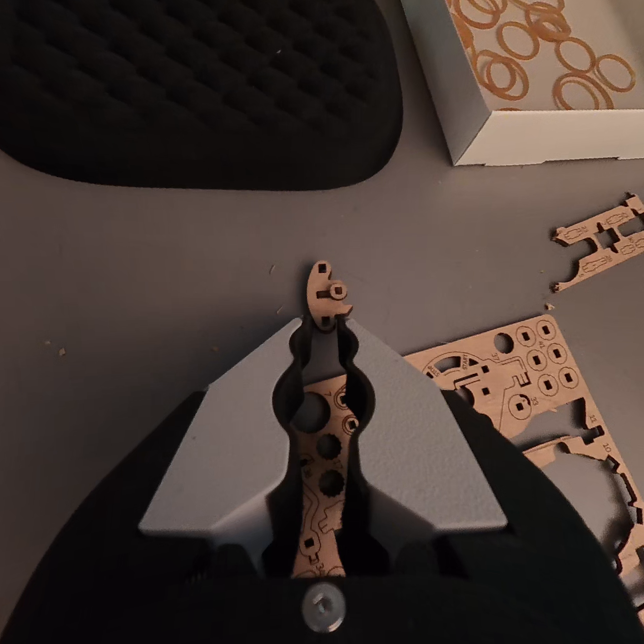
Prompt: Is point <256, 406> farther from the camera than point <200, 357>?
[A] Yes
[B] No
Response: B

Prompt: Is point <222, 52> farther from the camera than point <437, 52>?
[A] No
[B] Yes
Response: A

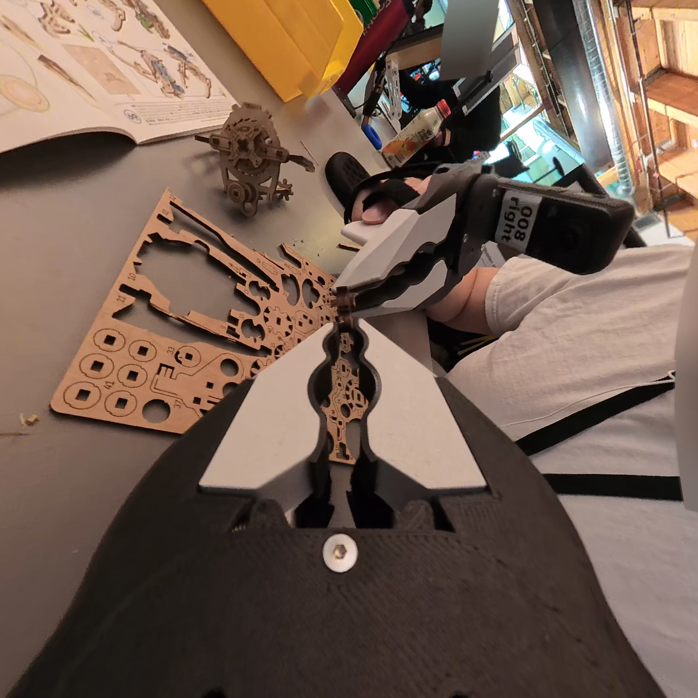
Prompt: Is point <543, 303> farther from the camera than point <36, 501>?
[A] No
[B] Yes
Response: B

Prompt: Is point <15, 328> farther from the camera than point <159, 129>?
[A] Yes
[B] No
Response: B

